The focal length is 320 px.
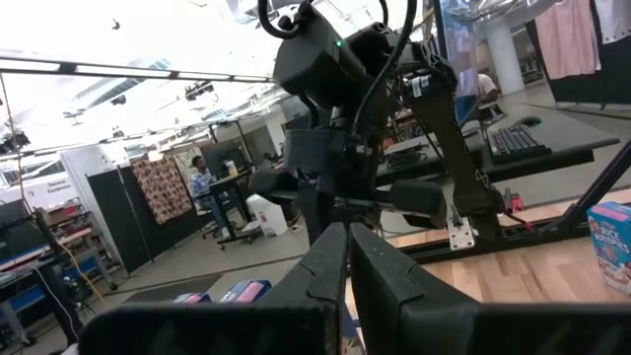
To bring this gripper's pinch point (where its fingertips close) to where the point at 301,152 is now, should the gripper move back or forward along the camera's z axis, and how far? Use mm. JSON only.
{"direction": "forward", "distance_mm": 147}

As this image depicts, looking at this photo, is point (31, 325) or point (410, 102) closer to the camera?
point (410, 102)

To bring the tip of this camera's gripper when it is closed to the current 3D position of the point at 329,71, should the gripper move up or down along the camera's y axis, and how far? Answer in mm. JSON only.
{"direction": "up", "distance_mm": 109}

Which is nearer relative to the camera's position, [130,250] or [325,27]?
[325,27]

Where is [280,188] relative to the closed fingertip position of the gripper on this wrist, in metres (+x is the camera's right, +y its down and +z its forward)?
(-0.048, -0.011, 0.213)

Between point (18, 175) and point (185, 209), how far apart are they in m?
2.242

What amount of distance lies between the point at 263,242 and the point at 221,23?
9.635 ft

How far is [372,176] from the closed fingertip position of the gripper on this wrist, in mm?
190

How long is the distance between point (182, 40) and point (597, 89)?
5754mm

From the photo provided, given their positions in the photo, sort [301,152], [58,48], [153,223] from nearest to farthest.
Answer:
[301,152] < [58,48] < [153,223]

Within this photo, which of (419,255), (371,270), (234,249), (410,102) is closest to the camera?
(371,270)

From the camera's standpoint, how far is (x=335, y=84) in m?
0.274

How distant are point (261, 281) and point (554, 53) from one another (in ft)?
20.907

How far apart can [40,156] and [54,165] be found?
18.9 centimetres

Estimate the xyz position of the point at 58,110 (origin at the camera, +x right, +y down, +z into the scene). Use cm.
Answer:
(-360.4, -96.7, 438.4)

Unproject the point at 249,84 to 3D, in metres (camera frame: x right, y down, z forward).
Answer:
(-1.168, -1.643, 5.445)

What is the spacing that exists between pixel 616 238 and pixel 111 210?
5457 millimetres

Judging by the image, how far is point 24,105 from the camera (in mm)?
3851

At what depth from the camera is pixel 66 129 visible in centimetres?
459.9

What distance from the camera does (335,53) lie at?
0.262 m

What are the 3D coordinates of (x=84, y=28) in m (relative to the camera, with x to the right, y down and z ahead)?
(-2.416, -1.574, 3.261)

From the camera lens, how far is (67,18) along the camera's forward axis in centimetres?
305.3

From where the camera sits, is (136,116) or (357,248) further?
(136,116)

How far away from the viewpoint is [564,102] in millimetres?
5152

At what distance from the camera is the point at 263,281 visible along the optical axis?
276 mm

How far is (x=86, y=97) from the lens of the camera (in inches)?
175.73

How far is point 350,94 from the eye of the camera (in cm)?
28.7
